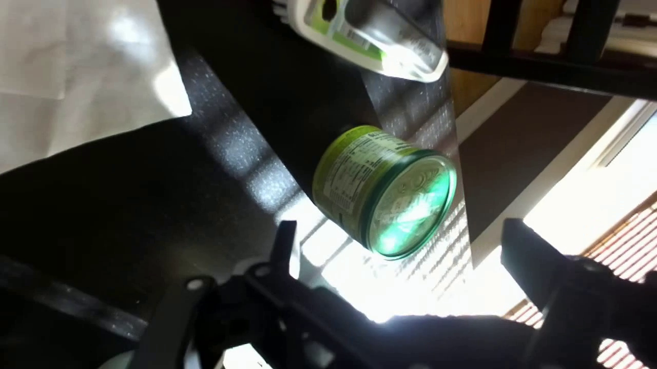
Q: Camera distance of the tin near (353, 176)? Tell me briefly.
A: 258 millimeters from the camera.
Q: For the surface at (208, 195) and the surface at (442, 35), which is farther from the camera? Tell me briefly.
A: Probably the surface at (442, 35).
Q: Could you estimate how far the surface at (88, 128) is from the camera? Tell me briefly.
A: It's about 182 millimeters away.
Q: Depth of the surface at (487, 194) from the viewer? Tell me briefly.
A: The depth is 1392 millimeters.
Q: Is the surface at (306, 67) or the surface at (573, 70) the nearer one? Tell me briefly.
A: the surface at (306, 67)
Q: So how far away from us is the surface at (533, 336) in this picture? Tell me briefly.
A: 80 millimeters or so.
